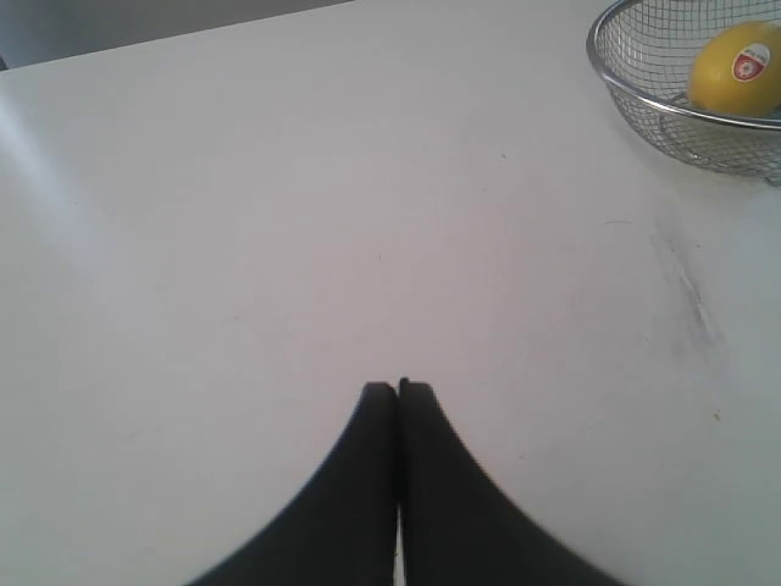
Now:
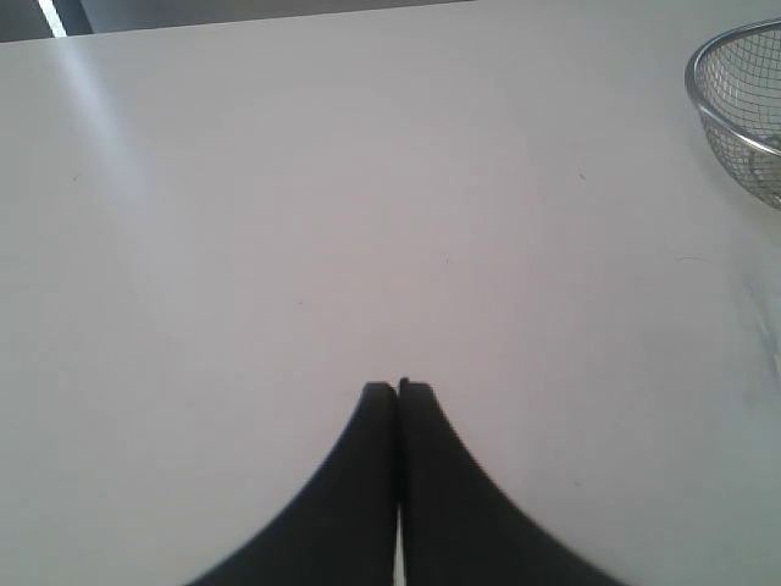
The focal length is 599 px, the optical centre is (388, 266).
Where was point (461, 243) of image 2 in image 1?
[394, 237]
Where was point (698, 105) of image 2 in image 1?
[602, 74]
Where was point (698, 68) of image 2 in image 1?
[599, 38]
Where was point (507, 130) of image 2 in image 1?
[429, 119]
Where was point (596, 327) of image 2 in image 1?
[529, 302]
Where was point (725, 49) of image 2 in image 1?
[624, 15]
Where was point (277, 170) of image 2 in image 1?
[204, 188]
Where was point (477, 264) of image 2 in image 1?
[411, 256]
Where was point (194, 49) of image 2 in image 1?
[108, 75]
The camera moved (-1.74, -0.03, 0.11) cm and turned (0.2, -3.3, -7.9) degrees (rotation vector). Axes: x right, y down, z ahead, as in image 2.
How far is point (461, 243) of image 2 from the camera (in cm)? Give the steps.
Match in image 1: (394, 237)
Lens distortion: small
Corrected for the turn = (394, 237) rotated by (-0.2, 3.3, 7.9) degrees = (432, 243)
Parallax in x = 432 - 461 = -29 px
Pixels from centre = 432 - 388 = 44 px
Depth = (focal length × move right - pixels from centre × move ahead) / parallax = (599 × (-1.74) - 44 × 0.11) / (-29) = (-1042.26 - 4.84) / (-29) = -1047.1 / (-29) = 36.1 cm
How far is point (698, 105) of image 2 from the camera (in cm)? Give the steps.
Match in image 1: (602, 74)
Lens distortion: small
Corrected for the turn = (602, 74) rotated by (-0.2, 3.3, 7.9) degrees = (666, 106)
Parallax in x = 666 - 698 = -32 px
Pixels from centre = 666 - 388 = 278 px
Depth = (focal length × move right - pixels from centre × move ahead) / parallax = (599 × (-1.74) - 278 × 0.11) / (-32) = (-1042.26 - 30.58) / (-32) = -1072.84 / (-32) = 33.5 cm
